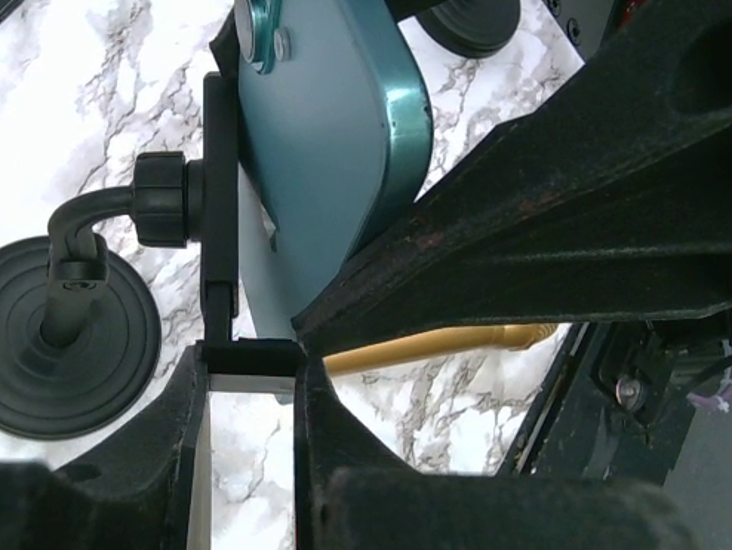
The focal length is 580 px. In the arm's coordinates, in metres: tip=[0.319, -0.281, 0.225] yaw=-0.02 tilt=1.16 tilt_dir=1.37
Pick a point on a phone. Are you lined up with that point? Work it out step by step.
Phone: pixel (326, 123)
Where the gripper would land if lowered straight down: (259, 366)
Error right in the picture: about -0.011 m (measured parallel to the ground, though from here the point appears right of the landing spot)
Error up in the picture: about 0.033 m
Picture right, in the arm's axes = (cos(yaw), sin(yaw)) = (cos(-0.02), sin(-0.02)) = (1.000, -0.020)
Picture up, in the arm's axes = (-sin(yaw), cos(yaw)) = (0.020, 1.000)
Move = error right * picture right + error up * picture up = -0.011 * (1.000, -0.020) + 0.033 * (0.020, 1.000) = (-0.010, 0.033) m
New position = tip + move = (0.319, -0.281) + (-0.010, 0.033) = (0.309, -0.248) m
Length of the move = sqrt((-0.010)^2 + 0.033^2) = 0.034 m
Lined up (within 0.02 m)? 0.034 >= 0.02, so no
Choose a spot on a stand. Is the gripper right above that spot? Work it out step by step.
Stand: pixel (51, 338)
Where the gripper would land if lowered straight down: (259, 366)
Error right in the picture: about -0.054 m
Error up in the picture: about 0.034 m
Picture right, in the arm's axes = (cos(yaw), sin(yaw)) = (cos(-0.02), sin(-0.02)) = (1.000, -0.020)
Picture up, in the arm's axes = (-sin(yaw), cos(yaw)) = (0.020, 1.000)
Move = error right * picture right + error up * picture up = -0.054 * (1.000, -0.020) + 0.034 * (0.020, 1.000) = (-0.053, 0.035) m
New position = tip + move = (0.319, -0.281) + (-0.053, 0.035) = (0.266, -0.246) m
Length of the move = sqrt((-0.053)^2 + 0.035^2) = 0.064 m
Lined up (within 0.02 m)? 0.064 >= 0.02, so no
